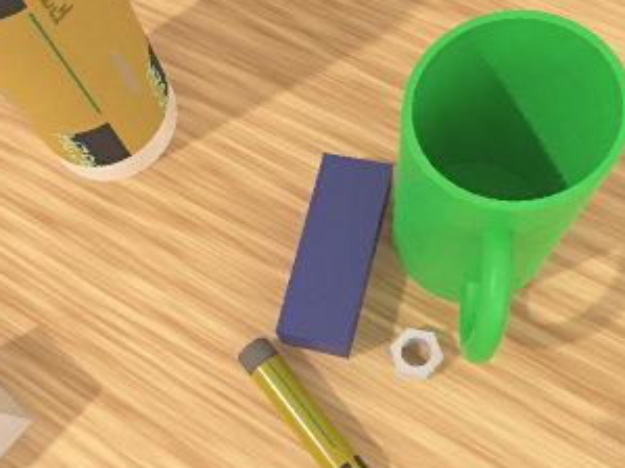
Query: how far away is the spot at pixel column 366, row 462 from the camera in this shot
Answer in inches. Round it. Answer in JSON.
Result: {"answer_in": 11}
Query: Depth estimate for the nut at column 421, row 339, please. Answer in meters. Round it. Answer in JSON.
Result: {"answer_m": 0.29}
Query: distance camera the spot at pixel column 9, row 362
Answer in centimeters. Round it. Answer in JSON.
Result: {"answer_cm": 31}
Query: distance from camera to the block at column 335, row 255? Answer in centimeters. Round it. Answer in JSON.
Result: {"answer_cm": 29}
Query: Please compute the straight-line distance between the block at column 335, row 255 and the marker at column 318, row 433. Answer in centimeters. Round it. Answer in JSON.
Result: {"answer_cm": 7}
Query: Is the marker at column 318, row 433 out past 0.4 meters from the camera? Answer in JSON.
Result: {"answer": false}
